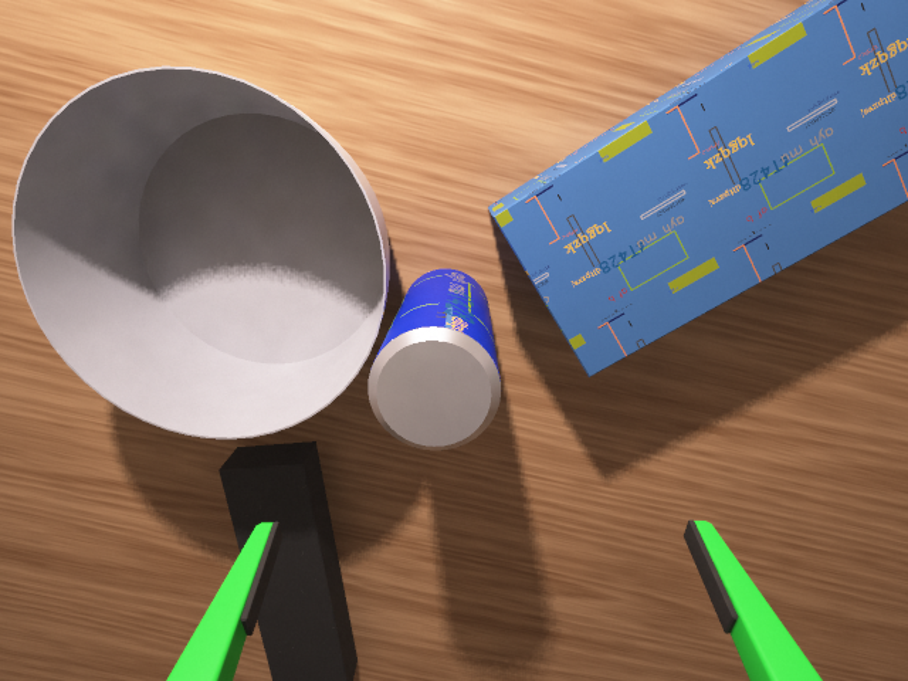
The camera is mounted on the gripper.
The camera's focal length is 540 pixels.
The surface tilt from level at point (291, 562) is 0°.
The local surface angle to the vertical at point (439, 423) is 90°.
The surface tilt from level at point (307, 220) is 0°.
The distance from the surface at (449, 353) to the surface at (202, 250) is 0.20 m.
